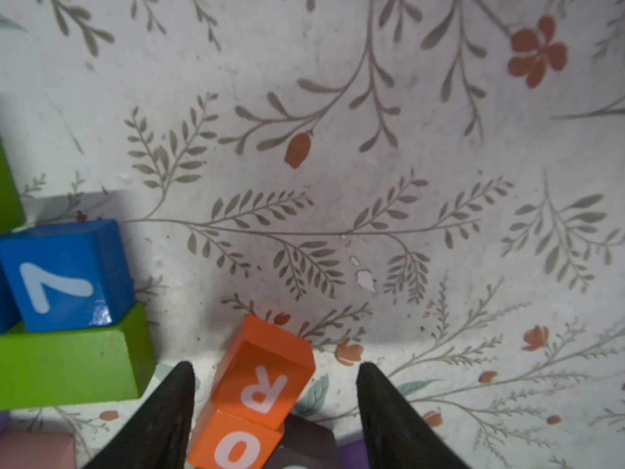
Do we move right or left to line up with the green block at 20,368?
left
